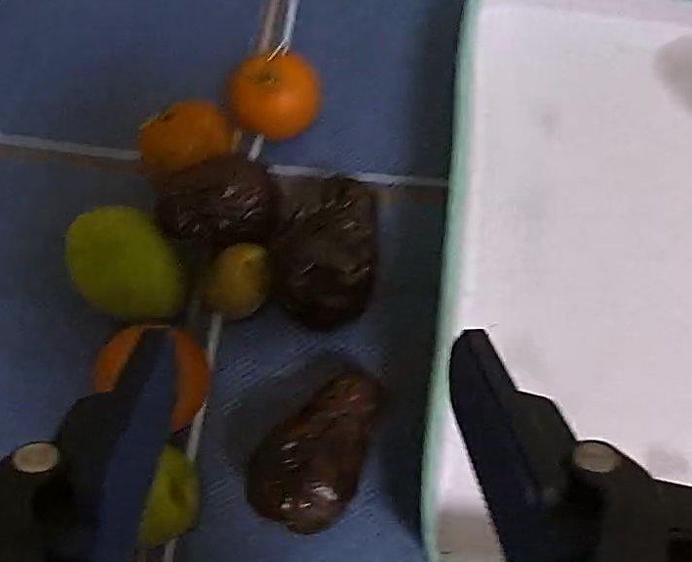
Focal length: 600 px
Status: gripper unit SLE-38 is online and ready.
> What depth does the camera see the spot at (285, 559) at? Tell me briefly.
Depth: 18.4 cm.
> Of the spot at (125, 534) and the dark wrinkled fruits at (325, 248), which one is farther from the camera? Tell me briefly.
I think the dark wrinkled fruits at (325, 248).
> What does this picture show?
A gripper's two dark fingers reach over a blue tiled surface with orange, green, yellowish and dark wrinkled fruits, beside a white tray with a green rim.
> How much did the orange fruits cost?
I can't tell what they cost from the photo.
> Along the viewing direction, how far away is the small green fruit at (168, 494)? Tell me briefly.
I'd say 16.8 cm.
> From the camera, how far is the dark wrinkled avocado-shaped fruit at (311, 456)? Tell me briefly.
17.0 cm from the camera.
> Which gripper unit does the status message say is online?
The status message says unit SLE-38 is online.
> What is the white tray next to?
A group of fruits
